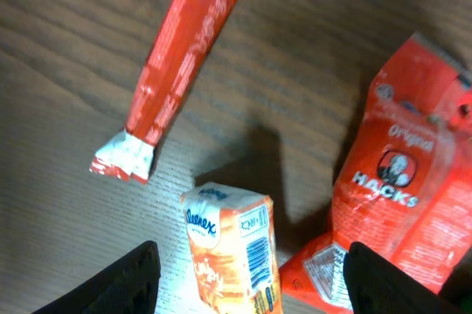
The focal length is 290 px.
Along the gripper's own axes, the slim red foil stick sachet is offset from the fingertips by 41 mm to the left, 42 mm up and 87 mm forward.
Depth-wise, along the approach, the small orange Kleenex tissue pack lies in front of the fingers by 29 mm.
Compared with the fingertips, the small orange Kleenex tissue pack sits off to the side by 6 mm to the left.
